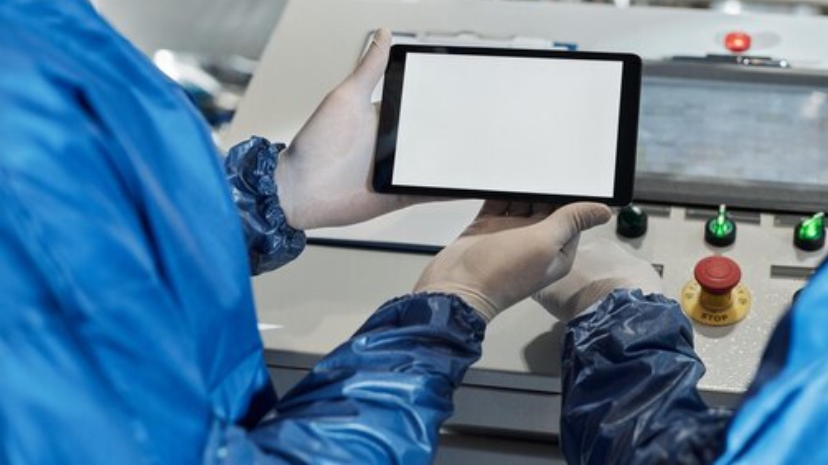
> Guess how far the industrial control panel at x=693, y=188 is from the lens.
1.627 m.
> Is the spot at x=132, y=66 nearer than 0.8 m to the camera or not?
no
